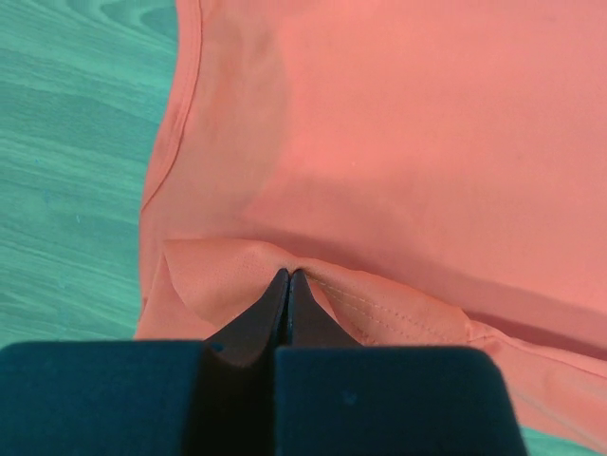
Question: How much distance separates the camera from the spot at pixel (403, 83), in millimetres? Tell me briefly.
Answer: The spot at pixel (403, 83) lies at roughly 220 mm from the camera.

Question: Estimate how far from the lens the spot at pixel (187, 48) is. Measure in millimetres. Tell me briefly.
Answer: The camera sees the spot at pixel (187, 48) at a depth of 231 mm.

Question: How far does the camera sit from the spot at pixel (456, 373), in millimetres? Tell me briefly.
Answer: Along the camera's viewing axis, the spot at pixel (456, 373) is 31 mm out.

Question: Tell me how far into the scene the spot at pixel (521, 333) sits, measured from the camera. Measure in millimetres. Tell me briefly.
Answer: Looking through the camera, the spot at pixel (521, 333) is about 236 mm away.

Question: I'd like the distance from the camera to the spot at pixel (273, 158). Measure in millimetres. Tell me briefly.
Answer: The camera is separated from the spot at pixel (273, 158) by 236 mm.

